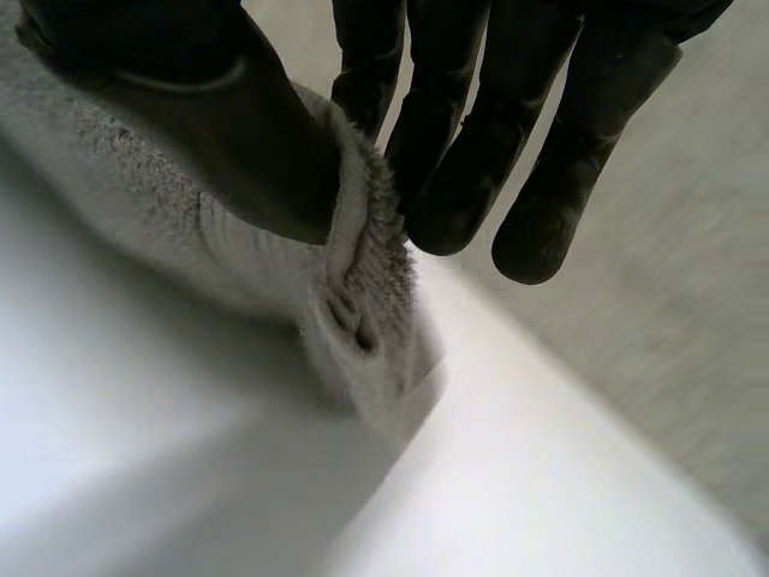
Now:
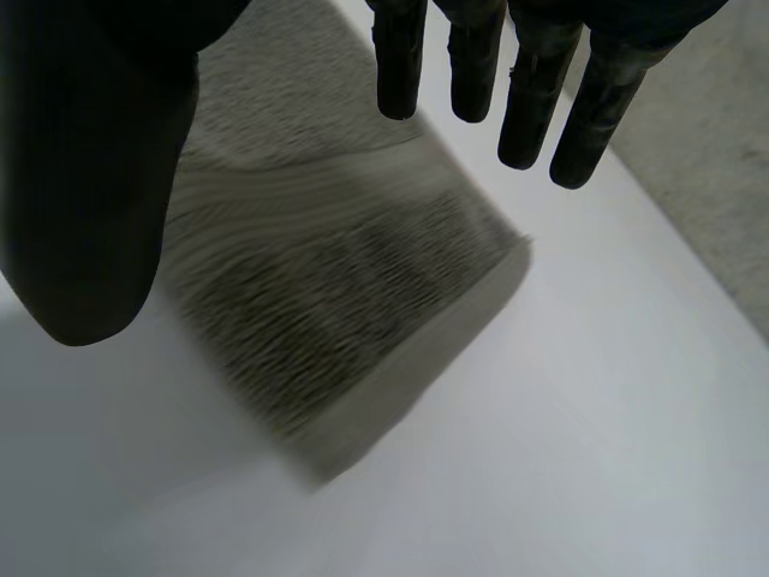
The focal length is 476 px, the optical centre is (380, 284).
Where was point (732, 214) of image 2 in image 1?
[659, 398]
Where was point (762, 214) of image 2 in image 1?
[684, 396]
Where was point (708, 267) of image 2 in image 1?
[654, 450]
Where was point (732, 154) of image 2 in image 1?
[642, 345]
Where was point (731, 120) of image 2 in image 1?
[632, 318]
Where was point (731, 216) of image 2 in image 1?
[659, 400]
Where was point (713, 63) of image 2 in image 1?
[603, 273]
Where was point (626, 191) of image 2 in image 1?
[561, 389]
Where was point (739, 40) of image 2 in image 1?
[618, 256]
